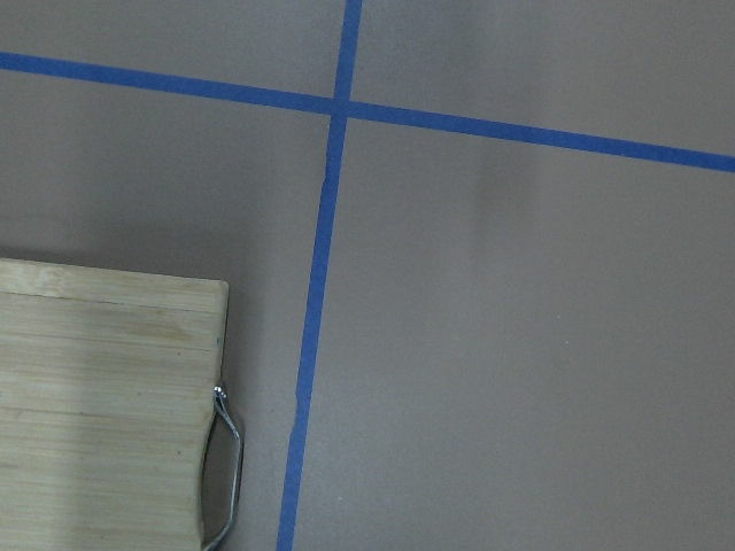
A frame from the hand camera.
Depth reading at the cutting board seen at [103, 414]?
311 mm

Camera distance of the spot at [4, 148]?
318 mm

i need the depth for the spot at [411, 180]
333 mm

